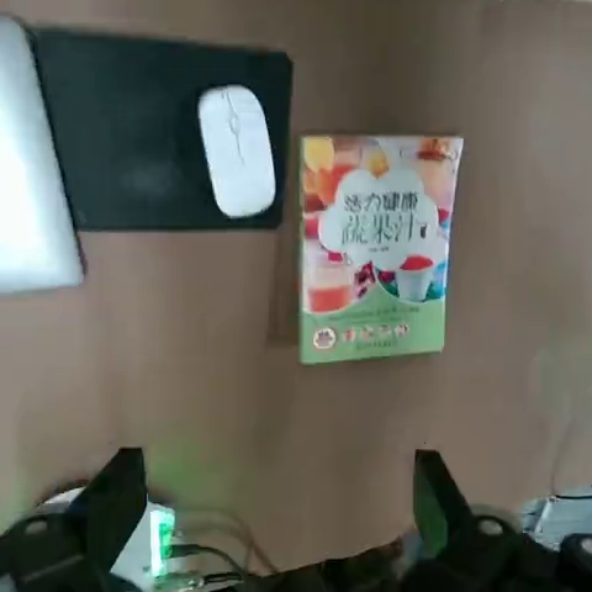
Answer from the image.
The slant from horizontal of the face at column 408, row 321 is 13 degrees.
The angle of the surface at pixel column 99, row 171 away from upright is 88 degrees.
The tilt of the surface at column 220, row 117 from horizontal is 18 degrees.
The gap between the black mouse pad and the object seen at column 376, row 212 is 0.5 inches.
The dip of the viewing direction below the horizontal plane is 60 degrees.
